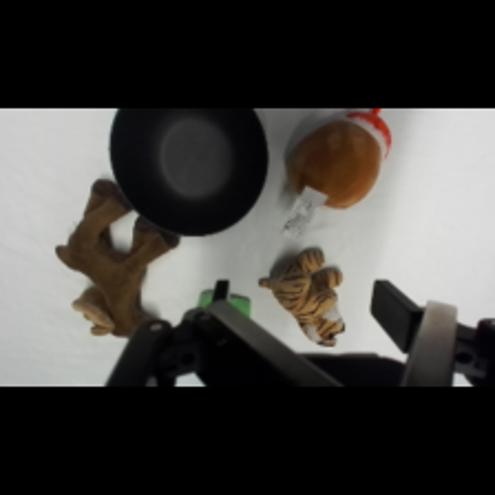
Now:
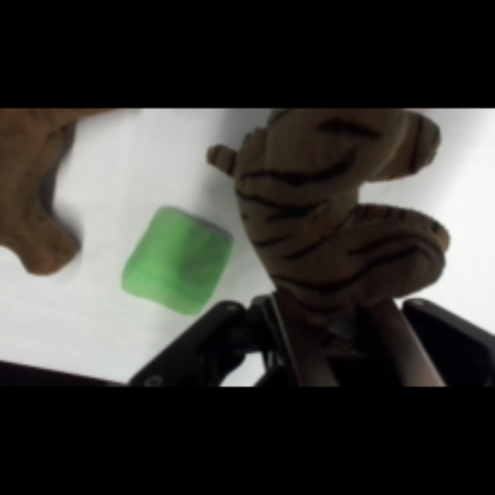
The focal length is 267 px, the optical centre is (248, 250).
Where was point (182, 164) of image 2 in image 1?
[208, 266]
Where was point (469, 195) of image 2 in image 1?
[399, 239]
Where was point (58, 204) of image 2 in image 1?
[143, 303]
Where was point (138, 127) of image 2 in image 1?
[179, 253]
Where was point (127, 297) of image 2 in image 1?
hidden
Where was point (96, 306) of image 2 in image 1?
hidden
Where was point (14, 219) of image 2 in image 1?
[129, 323]
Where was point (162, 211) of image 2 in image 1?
[203, 293]
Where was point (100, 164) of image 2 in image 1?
[163, 277]
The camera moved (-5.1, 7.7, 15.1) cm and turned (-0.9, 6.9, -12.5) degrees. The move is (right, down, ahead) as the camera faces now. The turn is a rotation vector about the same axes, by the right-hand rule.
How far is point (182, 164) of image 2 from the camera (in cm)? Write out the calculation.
Match in image 1: (208, 266)
Lens distortion: small
With the camera's turn undone = (208, 266) rotated by (0.9, -6.9, 12.5) degrees = (172, 249)
Parallax in y = 249 − 164 = 85 px
Pixels from centre = 249 − 250 = -1 px
Depth = (focal length × move down − pixels from centre × move ahead) ÷ parallax = (267 × 7.7 − (-1) × 15.1) ÷ 85 = (2055.9 − (-15.1)) ÷ 85 = 2071 ÷ 85 = 24.4 cm
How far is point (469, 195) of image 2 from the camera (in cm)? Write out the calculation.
Match in image 1: (399, 239)
Lens distortion: small
With the camera's turn undone = (399, 239) rotated by (0.9, -6.9, 12.5) degrees = (359, 263)
Parallax in x = 359 − 469 = -110 px
Pixels from centre = 359 − 248 = 111 px
Depth = (focal length × move right − pixels from centre × move ahead) ÷ parallax = (267 × (-5.1) − 111 × 15.1) ÷ (-110) = (-1361.7 − 1676.1) ÷ (-110) = -3037.8 ÷ (-110) = 27.6 cm
